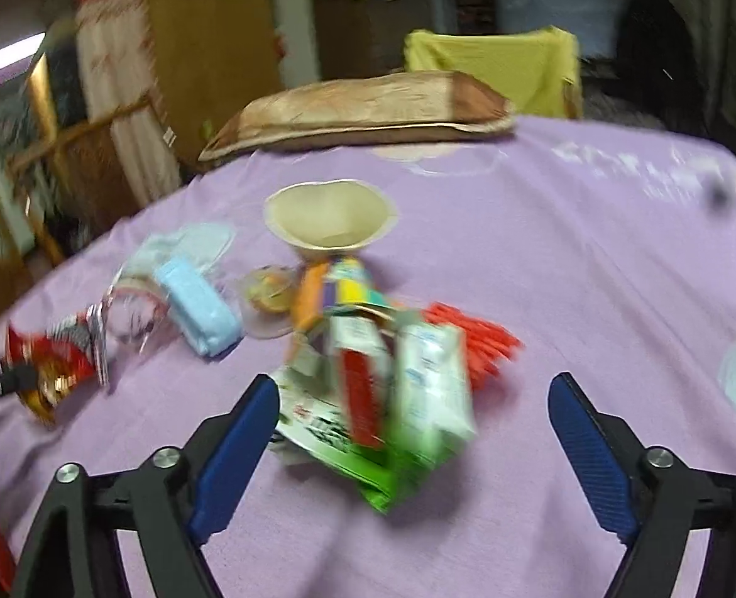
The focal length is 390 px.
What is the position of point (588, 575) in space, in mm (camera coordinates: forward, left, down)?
(108, -84, 116)

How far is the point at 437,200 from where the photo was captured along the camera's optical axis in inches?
15.94

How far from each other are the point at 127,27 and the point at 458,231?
204.9 centimetres

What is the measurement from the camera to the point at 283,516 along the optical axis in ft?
0.53

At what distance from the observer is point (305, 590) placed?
12.9 cm

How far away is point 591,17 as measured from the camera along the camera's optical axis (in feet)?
10.34

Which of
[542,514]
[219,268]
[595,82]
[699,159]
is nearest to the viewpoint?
[542,514]

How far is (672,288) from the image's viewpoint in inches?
8.78

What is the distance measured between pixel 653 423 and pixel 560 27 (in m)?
5.19

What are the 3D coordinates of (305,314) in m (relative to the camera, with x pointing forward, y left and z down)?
(0.188, 0.030, 0.007)

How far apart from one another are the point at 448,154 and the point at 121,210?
988 mm

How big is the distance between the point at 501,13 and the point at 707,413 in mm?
5381

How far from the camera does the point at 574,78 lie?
957 mm

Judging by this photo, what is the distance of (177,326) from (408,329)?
22.5 centimetres

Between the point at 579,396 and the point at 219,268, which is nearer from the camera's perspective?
the point at 579,396

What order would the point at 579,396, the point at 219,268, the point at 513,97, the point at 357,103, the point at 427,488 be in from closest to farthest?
the point at 579,396, the point at 427,488, the point at 219,268, the point at 357,103, the point at 513,97

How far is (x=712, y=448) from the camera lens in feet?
0.42

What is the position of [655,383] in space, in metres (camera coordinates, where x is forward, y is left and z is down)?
(0.171, -0.159, 0.051)

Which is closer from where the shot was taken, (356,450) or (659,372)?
(356,450)

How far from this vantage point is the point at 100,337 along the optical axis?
9.51 inches

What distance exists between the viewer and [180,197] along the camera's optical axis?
0.56 m

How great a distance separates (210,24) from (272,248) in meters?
2.23

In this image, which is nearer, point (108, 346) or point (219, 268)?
point (108, 346)
